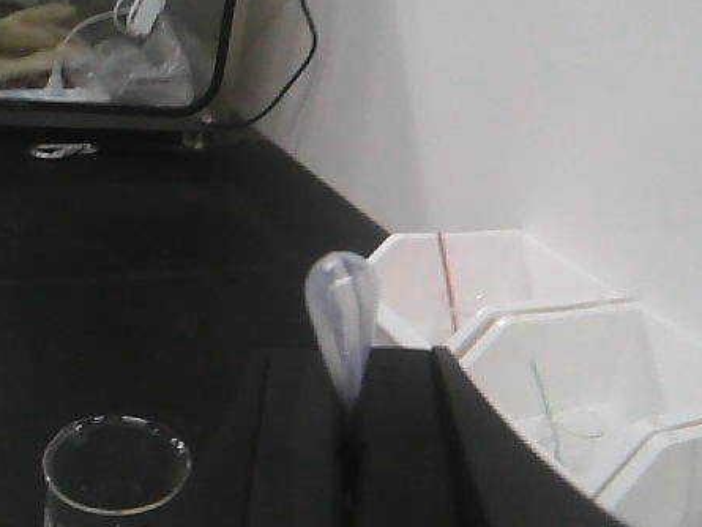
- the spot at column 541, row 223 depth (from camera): 88.0 centimeters.
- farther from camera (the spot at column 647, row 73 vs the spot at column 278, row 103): The spot at column 278, row 103.
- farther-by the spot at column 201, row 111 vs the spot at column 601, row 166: 40.0 centimeters.
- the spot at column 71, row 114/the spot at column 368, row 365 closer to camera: The spot at column 368, row 365.
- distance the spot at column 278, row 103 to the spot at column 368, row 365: 126.7 centimeters.
